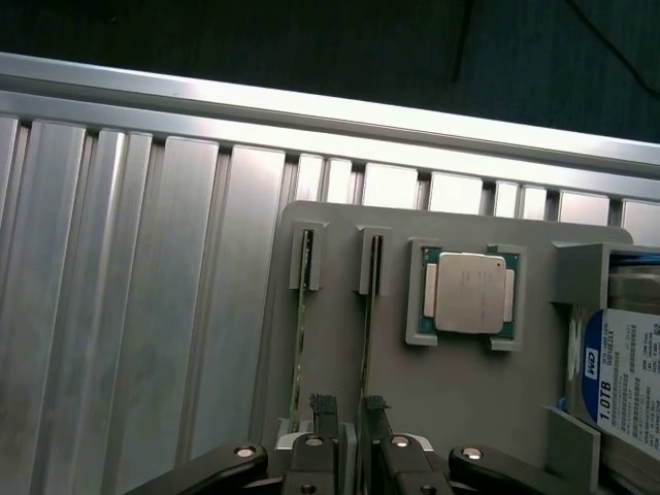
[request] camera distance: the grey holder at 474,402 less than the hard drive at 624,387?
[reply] No.
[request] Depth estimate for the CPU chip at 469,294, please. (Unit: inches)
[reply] Approximately 8.6 inches.
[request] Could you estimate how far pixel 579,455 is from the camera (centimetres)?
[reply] Approximately 20.4 centimetres.
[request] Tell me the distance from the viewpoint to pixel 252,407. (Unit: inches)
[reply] Approximately 9.2 inches.
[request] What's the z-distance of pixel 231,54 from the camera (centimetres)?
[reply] Approximately 109.7 centimetres.
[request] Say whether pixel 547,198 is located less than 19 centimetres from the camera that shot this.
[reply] No.
